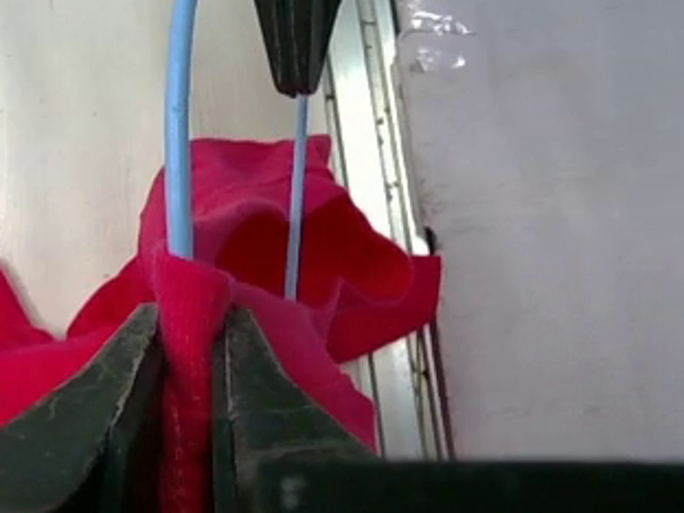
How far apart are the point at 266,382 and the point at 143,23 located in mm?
434

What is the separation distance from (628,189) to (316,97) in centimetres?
17.4

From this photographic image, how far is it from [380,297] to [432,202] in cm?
7.3

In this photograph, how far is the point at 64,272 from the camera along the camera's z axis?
47.9 cm

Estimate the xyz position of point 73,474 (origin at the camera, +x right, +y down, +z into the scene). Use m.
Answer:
(-0.024, 0.020, 0.076)

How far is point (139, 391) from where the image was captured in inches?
4.17

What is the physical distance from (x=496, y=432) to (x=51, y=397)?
0.388 metres

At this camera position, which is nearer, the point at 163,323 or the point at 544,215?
the point at 163,323

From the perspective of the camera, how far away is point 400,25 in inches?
19.35

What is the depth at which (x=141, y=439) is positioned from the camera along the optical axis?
10.4cm

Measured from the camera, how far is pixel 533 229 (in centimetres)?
47.5

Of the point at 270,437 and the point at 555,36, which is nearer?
the point at 270,437

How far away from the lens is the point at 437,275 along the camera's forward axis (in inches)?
18.29

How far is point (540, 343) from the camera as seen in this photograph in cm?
46.8

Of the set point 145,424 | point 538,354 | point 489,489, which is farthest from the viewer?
point 538,354

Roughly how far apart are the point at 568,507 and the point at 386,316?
1.336ft

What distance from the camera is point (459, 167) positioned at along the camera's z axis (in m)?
0.480

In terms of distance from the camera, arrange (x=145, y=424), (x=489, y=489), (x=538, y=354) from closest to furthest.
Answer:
1. (x=489, y=489)
2. (x=145, y=424)
3. (x=538, y=354)

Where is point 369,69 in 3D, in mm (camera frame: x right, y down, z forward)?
(15, -106, 491)

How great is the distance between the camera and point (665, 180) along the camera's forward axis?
47.8cm

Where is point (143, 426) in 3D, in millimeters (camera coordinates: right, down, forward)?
(-25, 21, 106)

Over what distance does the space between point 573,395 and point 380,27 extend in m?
0.225

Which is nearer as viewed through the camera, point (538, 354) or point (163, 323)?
point (163, 323)
